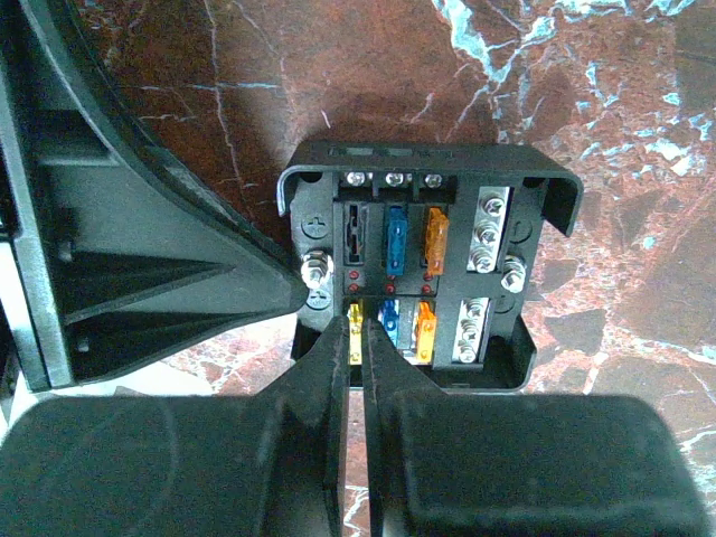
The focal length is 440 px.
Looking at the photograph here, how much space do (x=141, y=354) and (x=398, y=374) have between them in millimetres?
82

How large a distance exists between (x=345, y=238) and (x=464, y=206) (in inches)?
1.50

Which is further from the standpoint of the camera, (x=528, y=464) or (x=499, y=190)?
(x=499, y=190)

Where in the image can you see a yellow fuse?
(356,319)

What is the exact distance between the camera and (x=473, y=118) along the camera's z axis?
14.5cm

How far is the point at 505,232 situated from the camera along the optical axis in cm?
13.7

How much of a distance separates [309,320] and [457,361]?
0.057m

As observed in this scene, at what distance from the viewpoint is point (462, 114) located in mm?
144

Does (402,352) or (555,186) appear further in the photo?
(402,352)

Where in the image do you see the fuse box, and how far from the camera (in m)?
[448, 280], 0.145 m

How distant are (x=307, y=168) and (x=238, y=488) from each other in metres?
0.101

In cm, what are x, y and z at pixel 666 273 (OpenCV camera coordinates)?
(12.2, 0.1, 17.4)

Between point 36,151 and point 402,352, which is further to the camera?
point 402,352

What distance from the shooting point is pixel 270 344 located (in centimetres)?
19.3

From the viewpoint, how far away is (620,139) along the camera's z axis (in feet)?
0.485

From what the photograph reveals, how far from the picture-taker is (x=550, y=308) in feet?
0.599

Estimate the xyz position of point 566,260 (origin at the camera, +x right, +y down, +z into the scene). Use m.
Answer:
(0.080, -0.005, 0.171)

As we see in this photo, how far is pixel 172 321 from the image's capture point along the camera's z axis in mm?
136

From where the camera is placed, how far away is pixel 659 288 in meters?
0.178
